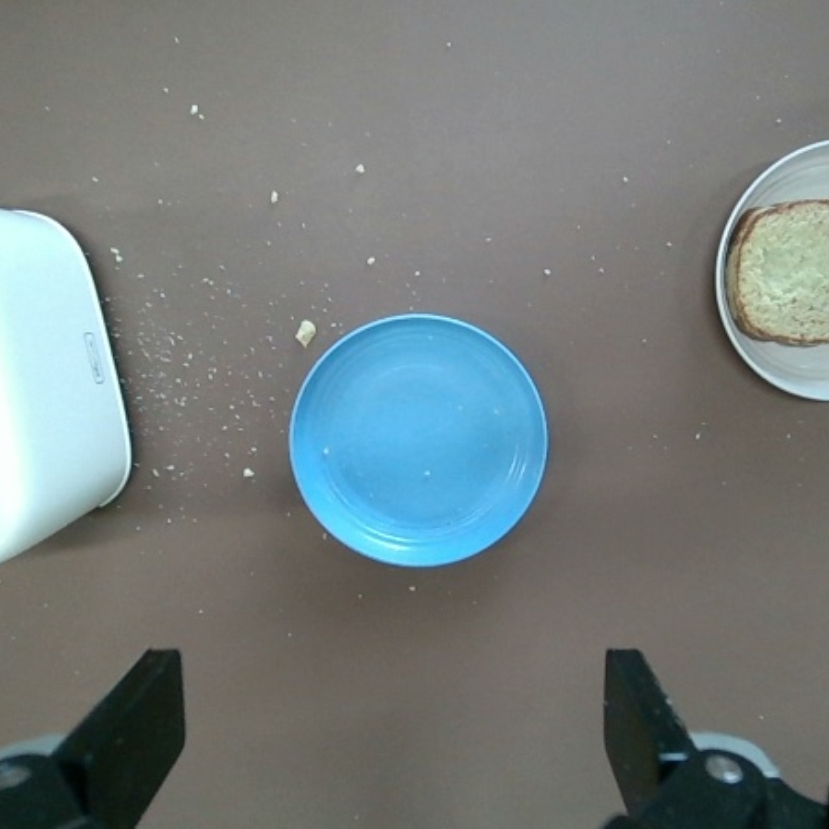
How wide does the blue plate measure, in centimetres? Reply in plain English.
My estimate is 20.0 centimetres.
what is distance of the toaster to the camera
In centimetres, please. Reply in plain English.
The depth is 41.4 centimetres.
